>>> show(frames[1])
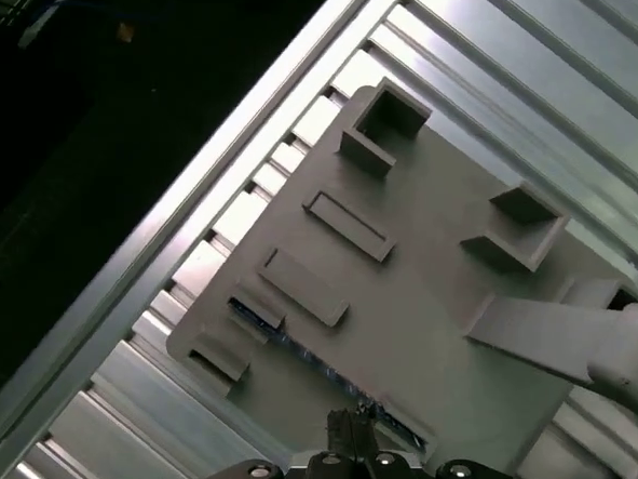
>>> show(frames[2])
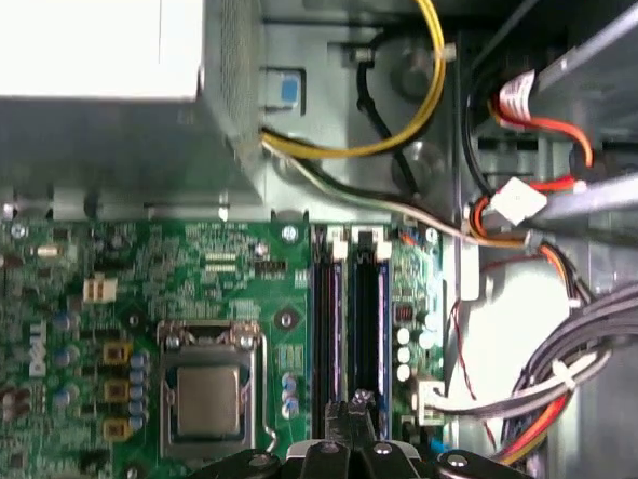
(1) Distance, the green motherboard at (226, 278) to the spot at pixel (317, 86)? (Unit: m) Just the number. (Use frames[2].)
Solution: 0.113
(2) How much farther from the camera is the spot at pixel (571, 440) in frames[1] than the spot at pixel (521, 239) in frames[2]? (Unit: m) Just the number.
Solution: 0.062
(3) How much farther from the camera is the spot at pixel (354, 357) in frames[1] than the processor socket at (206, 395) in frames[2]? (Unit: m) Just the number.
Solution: 0.051
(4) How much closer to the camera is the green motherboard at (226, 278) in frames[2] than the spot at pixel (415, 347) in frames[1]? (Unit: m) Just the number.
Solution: 0.042
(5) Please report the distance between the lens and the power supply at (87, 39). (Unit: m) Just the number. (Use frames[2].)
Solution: 0.075
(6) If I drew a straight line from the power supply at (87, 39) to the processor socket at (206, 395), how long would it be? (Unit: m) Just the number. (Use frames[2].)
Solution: 0.171
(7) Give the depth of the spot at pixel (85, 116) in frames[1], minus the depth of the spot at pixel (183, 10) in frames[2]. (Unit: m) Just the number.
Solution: 0.992
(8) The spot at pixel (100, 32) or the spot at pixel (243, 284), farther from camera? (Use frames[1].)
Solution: spot at pixel (100, 32)
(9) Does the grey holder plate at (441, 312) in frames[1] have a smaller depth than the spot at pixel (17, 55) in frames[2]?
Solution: no
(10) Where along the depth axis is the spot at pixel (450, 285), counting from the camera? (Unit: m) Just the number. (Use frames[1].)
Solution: 0.259
